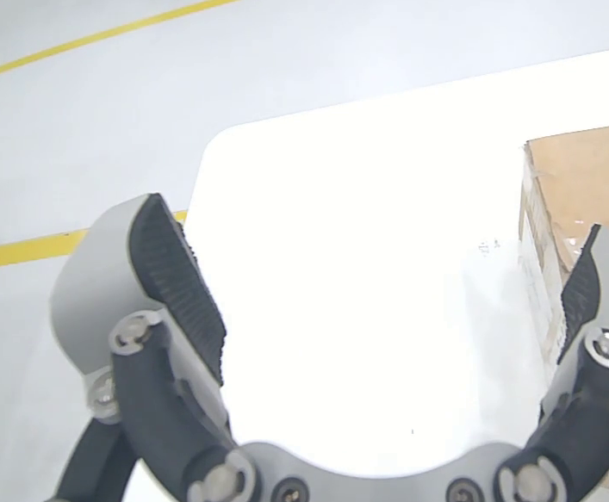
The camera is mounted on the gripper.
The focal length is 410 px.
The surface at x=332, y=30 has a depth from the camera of 1.75 m.
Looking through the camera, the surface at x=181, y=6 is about 2.32 m away.
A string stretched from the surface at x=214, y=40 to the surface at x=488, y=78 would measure 1.83 m.
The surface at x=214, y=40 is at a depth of 2.03 m.
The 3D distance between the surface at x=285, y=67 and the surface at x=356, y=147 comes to 1.34 m.
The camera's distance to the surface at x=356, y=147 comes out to 0.57 m.
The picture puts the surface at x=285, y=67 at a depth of 1.74 m.
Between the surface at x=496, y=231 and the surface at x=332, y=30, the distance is 1.63 m.
